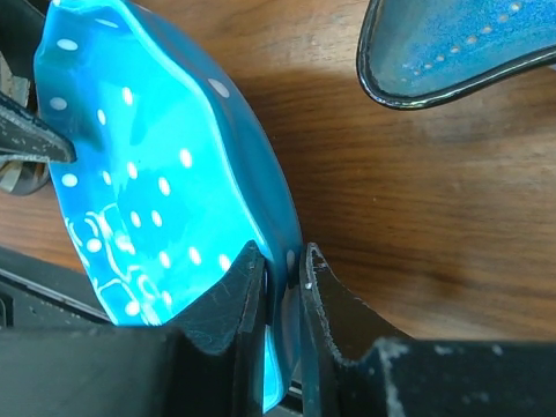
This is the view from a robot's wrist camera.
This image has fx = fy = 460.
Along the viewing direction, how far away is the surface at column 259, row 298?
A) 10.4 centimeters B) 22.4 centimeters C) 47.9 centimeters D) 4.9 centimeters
A
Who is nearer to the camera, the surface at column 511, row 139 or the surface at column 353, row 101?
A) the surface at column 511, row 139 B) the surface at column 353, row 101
A
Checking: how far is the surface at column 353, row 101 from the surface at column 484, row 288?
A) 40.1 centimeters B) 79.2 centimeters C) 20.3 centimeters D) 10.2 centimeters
D
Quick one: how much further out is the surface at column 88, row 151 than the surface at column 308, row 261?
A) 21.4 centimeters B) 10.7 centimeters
B
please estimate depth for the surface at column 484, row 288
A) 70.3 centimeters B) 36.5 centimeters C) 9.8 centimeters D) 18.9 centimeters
D
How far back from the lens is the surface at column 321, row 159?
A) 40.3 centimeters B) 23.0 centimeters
B
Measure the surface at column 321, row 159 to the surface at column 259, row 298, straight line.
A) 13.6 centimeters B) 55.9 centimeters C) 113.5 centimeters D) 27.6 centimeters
A
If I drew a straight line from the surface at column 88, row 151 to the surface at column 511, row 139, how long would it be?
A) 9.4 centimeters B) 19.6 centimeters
B
